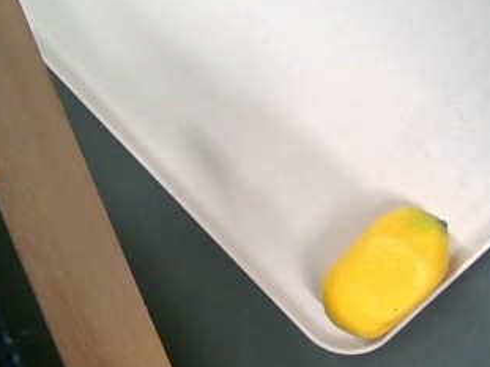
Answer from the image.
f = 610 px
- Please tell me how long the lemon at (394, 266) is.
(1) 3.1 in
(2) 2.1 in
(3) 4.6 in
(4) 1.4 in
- (1)
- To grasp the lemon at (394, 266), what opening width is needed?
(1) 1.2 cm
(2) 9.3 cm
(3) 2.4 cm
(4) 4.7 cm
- (4)
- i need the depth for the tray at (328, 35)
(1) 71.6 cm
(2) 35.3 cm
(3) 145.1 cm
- (2)
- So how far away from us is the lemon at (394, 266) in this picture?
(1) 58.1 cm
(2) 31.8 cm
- (2)
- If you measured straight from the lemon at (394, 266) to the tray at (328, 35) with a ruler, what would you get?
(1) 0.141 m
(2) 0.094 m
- (1)
